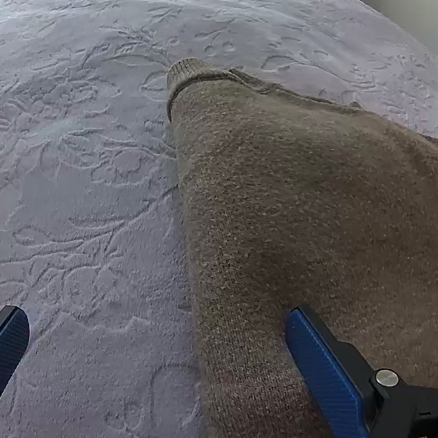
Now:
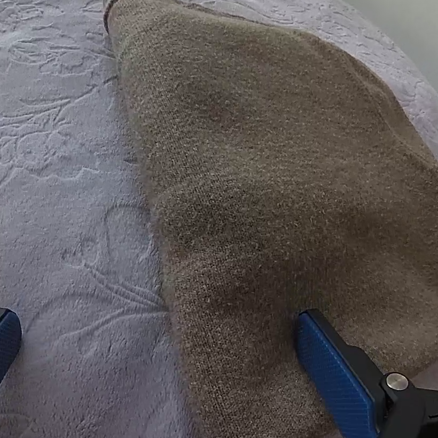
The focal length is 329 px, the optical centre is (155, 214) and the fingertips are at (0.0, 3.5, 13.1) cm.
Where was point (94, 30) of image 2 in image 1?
[153, 117]
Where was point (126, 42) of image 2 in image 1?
[191, 163]
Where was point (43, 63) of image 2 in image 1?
[95, 167]
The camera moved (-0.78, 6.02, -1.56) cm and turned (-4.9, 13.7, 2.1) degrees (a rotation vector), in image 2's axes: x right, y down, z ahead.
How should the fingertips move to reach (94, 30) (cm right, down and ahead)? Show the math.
Same point in image 1: (153, 117)
Lens distortion: too large to triangulate
Depth by eye ≈ 22.6 cm
Right of the camera ≈ -4.8 cm
Down from the camera ≈ -14.5 cm
Offset = (right, down, depth) - fingertips = (-4.8, -14.5, 22.6) - (0.0, 3.5, 13.1) = (-4.8, -18.0, 9.5) cm
Between the fingers? no
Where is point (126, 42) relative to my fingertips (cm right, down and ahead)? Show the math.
Same point in image 1: (191, 163)
Lens distortion: too large to triangulate
Depth by eye ≈ 16.8 cm
Right of the camera ≈ -1.7 cm
Down from the camera ≈ -9.7 cm
Offset = (right, down, depth) - fingertips = (-1.7, -9.7, 16.8) - (0.0, 3.5, 13.1) = (-1.7, -13.2, 3.7) cm
Between the fingers? no
